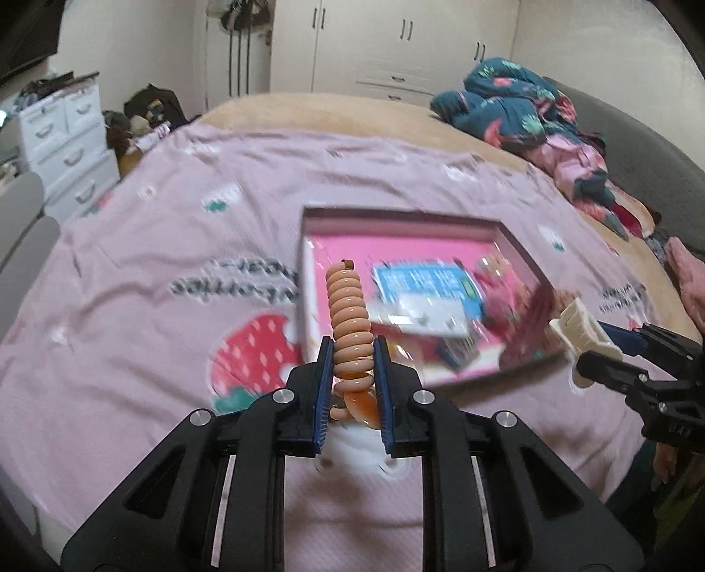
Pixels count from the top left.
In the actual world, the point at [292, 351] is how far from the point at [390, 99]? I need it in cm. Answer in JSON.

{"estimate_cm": 272.3}

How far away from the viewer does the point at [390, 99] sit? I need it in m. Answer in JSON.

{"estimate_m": 2.198}

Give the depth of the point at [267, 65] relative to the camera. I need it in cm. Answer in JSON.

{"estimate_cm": 217.7}

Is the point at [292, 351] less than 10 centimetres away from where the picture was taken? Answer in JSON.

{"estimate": false}

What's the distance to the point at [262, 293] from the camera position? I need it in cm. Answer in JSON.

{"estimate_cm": 25.6}

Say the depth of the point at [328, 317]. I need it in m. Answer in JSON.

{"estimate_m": 0.253}

